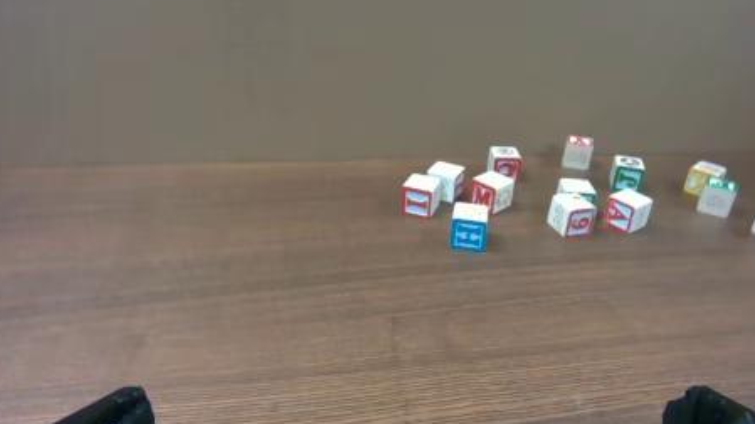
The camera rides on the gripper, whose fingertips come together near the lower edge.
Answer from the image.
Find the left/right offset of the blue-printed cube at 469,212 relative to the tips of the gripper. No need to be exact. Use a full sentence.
The lateral move that lines the hand up with the blue-printed cube at 469,212 is 43 mm to the right.
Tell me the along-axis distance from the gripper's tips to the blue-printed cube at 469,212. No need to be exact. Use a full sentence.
In the gripper's forward direction, the gap from the tips to the blue-printed cube at 469,212 measures 354 mm.
